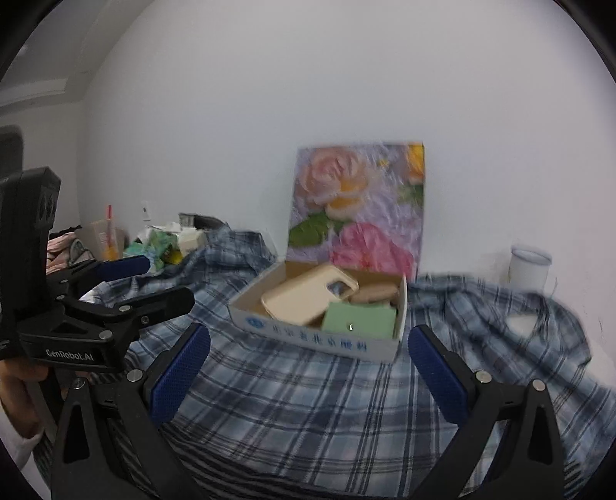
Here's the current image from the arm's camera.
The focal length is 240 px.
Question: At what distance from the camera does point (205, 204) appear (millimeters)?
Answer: about 756 mm

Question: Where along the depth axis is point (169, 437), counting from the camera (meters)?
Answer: about 0.150 m

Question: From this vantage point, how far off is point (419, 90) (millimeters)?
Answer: about 401 mm

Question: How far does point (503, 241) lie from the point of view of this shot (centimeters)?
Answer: about 42.0 cm

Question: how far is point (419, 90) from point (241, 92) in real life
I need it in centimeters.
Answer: about 50.7 cm

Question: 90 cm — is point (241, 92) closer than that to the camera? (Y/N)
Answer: Y

